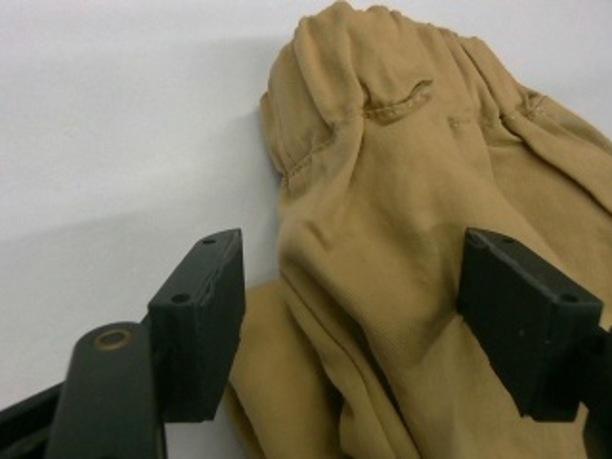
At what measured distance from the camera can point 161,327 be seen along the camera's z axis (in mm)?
67

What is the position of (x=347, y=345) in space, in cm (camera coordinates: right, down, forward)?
(0.9, 2.6, 9.4)

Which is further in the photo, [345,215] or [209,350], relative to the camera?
[345,215]

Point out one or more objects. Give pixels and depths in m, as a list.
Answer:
- cloth (448, 192): 0.098 m

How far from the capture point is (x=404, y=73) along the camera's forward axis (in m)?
0.110

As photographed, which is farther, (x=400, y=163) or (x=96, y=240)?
(x=96, y=240)

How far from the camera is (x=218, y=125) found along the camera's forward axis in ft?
0.503

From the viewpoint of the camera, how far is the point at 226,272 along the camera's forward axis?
0.270 ft

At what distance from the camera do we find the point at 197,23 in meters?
0.165

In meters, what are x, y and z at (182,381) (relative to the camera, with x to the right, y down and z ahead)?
(-0.020, 0.025, 0.068)

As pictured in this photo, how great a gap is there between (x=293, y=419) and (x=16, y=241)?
0.089 meters

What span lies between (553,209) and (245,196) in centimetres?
10.4

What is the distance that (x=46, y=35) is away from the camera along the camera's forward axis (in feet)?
0.452

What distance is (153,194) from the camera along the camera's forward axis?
135 mm

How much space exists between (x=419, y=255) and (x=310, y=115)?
4.5cm

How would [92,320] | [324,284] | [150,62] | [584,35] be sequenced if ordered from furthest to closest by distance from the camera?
[584,35] → [150,62] → [92,320] → [324,284]

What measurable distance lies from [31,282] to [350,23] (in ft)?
0.365

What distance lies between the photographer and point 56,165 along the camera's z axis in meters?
0.126
